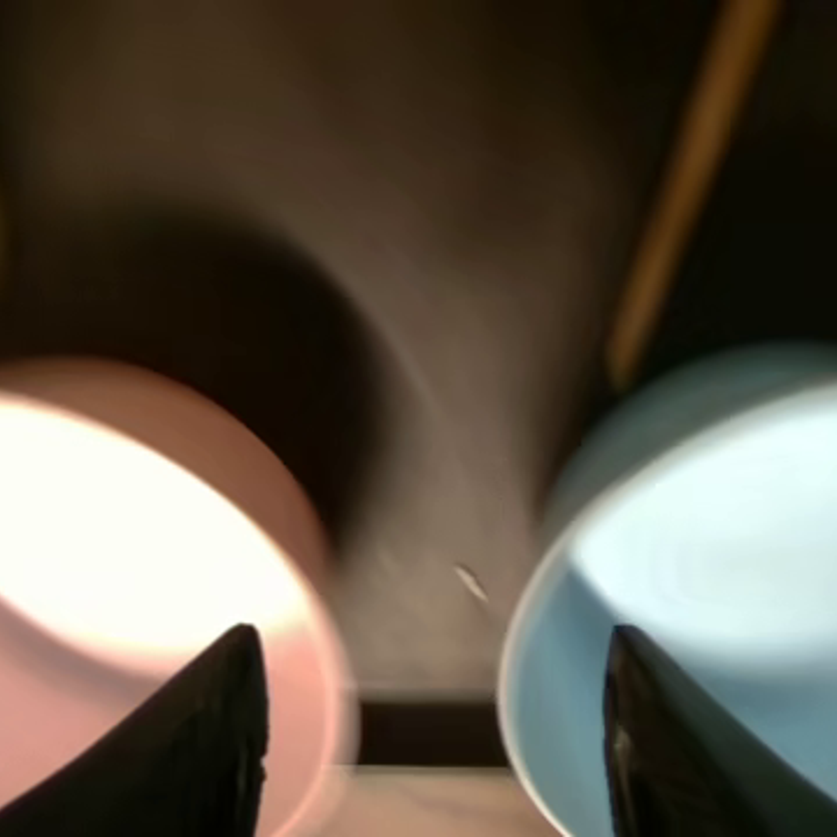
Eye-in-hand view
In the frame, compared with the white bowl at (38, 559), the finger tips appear lower.
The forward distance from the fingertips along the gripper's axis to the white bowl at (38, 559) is 8.0 centimetres.
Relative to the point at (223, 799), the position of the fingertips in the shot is higher.
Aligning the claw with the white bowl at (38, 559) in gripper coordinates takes 9.5 centimetres to the left and 3.7 centimetres down.
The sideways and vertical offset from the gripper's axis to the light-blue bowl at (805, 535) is 8.4 centimetres to the right and 2.3 centimetres down.
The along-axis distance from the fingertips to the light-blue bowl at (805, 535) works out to 7.0 centimetres.
